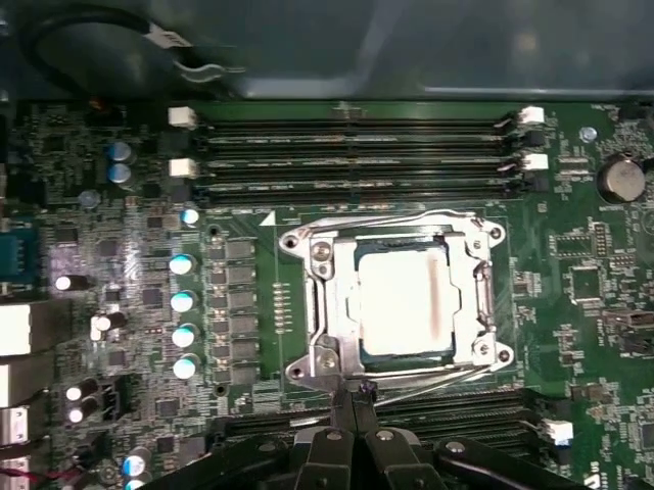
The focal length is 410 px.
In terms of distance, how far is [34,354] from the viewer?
5.84 inches

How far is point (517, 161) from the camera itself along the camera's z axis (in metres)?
0.178

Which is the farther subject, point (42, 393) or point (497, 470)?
point (42, 393)

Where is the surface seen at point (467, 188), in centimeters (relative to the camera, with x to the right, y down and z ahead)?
(6.5, -2.8, 18.4)

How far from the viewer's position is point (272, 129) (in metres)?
0.175

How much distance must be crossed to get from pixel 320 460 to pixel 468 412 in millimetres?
110

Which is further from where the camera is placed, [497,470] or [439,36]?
[439,36]

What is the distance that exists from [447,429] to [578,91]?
0.551 feet

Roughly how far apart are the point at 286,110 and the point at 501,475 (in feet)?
0.504

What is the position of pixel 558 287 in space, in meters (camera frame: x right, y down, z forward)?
(0.111, 0.018, 0.191)

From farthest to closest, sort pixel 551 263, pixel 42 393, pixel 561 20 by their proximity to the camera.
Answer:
pixel 551 263 → pixel 42 393 → pixel 561 20

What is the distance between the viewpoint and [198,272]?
17.1cm

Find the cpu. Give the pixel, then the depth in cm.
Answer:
[404,300], 17.3 cm

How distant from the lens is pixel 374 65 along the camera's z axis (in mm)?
160

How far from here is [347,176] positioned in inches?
7.00

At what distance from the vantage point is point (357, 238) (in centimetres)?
17.6

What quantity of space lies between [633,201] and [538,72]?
0.270ft

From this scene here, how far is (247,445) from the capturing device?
10.0 cm
